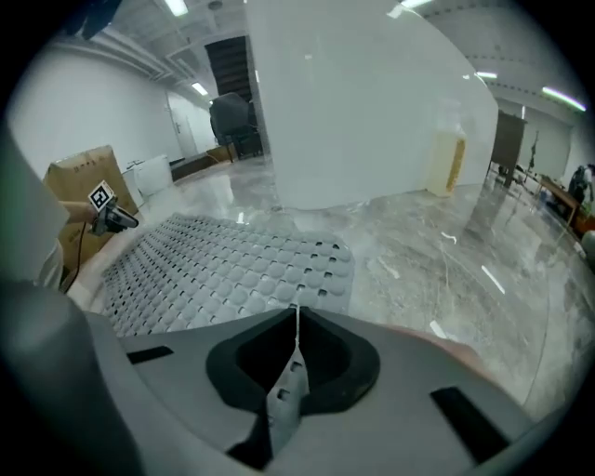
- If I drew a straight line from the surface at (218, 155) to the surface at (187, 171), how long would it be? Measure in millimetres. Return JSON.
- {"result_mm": 677}
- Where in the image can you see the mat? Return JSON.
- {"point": [222, 270]}
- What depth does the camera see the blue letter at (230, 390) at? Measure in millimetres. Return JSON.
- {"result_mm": null}
